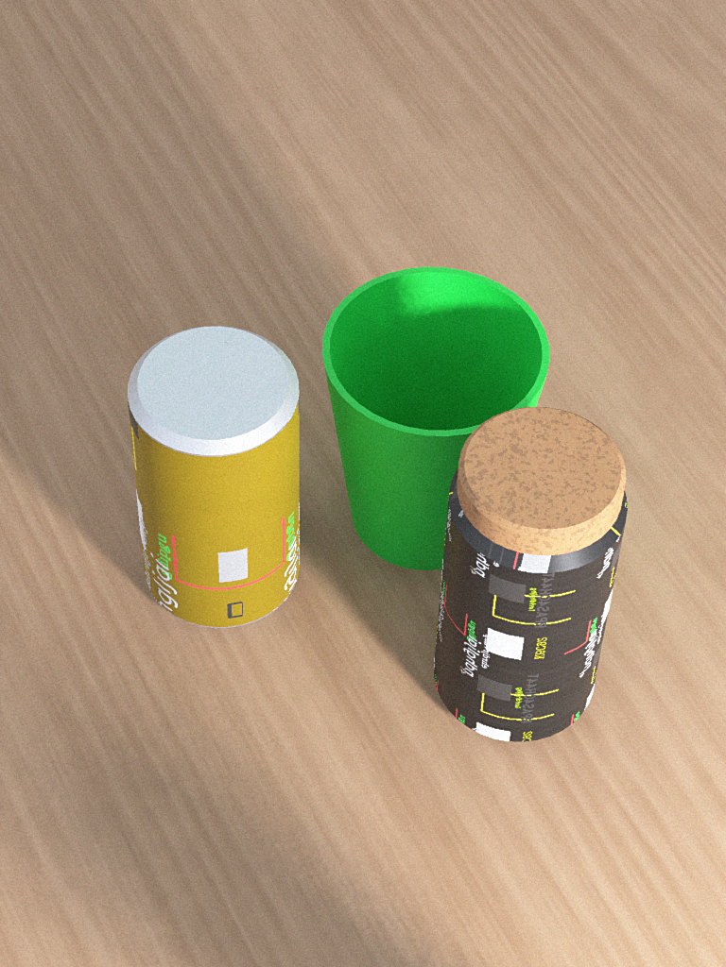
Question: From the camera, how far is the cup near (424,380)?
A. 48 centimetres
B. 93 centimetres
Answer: B

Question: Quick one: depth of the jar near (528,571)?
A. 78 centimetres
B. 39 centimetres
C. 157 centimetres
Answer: A

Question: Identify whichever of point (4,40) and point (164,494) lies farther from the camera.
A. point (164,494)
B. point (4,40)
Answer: B

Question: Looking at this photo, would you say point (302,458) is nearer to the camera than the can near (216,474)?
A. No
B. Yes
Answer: A

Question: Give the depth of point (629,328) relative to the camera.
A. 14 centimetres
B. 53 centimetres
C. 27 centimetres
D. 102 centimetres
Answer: D

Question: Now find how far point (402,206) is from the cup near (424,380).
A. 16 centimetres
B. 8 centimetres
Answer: A

